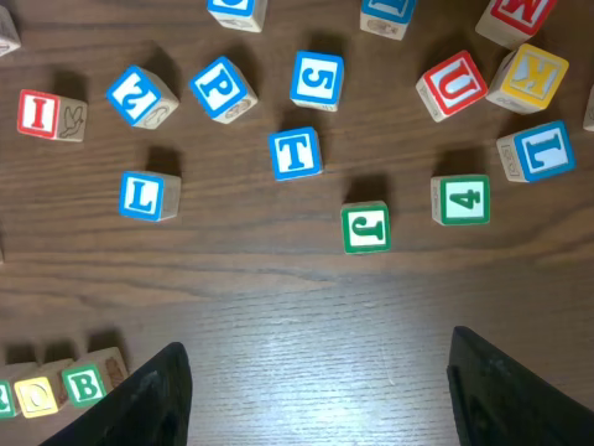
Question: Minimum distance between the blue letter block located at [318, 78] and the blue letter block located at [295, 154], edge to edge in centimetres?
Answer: 1.2

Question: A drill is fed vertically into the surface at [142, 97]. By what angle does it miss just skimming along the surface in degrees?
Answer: 88

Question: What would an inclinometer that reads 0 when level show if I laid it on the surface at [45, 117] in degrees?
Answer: 0

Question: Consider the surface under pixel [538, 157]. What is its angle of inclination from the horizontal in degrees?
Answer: 2

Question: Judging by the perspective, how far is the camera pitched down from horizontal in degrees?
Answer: 79

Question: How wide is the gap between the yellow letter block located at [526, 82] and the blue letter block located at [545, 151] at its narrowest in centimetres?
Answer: 0.9

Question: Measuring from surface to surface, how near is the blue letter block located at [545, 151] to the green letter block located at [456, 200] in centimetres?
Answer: 1.7

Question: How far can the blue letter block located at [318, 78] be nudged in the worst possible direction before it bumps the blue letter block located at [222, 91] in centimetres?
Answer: 2.5

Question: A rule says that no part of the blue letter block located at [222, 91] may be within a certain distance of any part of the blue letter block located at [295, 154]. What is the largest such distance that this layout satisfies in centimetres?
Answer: 2.6

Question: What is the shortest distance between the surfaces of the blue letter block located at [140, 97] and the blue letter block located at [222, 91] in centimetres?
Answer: 1.8

